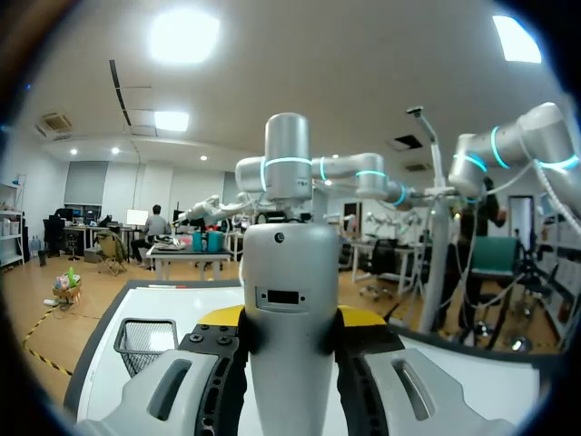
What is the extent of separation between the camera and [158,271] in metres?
1.198

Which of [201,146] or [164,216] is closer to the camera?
[201,146]

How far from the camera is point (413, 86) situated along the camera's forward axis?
141.8 cm

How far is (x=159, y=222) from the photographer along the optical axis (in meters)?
3.175

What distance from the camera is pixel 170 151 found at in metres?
3.379

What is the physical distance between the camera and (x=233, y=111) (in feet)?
7.837

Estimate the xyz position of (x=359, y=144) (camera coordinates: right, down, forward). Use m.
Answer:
(1.192, -1.495, 3.242)

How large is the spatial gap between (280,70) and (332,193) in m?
4.157

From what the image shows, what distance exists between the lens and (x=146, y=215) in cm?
353.0

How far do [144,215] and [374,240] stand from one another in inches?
199.08

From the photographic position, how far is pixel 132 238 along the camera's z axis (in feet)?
10.844

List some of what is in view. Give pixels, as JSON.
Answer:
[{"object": "probe", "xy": [280, 273]}]

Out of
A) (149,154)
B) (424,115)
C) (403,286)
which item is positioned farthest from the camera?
(149,154)

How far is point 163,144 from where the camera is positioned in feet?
9.955

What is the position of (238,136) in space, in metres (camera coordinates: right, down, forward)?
(-1.067, -1.653, 3.231)

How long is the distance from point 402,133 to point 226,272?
4121mm

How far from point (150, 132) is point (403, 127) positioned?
443.7 cm

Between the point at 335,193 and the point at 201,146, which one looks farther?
the point at 335,193
